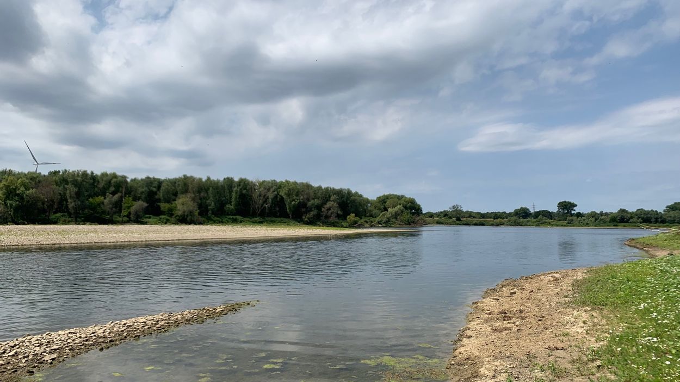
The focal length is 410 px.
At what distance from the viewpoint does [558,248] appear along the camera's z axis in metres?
73.5

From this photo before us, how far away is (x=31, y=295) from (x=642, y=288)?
33.1 m

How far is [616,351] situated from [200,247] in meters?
58.0

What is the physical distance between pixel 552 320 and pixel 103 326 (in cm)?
1873

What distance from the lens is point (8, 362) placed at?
13.0 metres

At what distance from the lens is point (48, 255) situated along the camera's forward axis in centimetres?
4603

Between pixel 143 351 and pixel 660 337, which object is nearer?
pixel 660 337

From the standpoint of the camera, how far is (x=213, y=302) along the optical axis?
2409 cm

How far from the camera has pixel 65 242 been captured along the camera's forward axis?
61.1m

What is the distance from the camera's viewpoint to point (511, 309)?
2050 cm

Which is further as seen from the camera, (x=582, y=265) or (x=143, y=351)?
(x=582, y=265)

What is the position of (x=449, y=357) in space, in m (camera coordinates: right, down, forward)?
(3.81, 5.84, 14.35)

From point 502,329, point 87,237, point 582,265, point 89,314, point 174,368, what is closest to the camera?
point 174,368

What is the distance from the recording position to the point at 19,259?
42125 millimetres

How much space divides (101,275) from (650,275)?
122ft

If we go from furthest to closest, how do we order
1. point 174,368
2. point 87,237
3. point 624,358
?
point 87,237
point 174,368
point 624,358

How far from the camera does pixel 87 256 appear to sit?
4553 centimetres

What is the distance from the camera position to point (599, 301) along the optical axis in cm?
1795

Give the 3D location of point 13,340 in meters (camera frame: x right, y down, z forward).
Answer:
(-12.14, 5.59, 15.28)

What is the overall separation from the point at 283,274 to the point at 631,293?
25553 mm

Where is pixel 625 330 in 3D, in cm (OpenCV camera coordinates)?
(887, 434, 1274)

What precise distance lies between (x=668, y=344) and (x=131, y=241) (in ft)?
235

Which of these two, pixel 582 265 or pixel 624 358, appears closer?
pixel 624 358
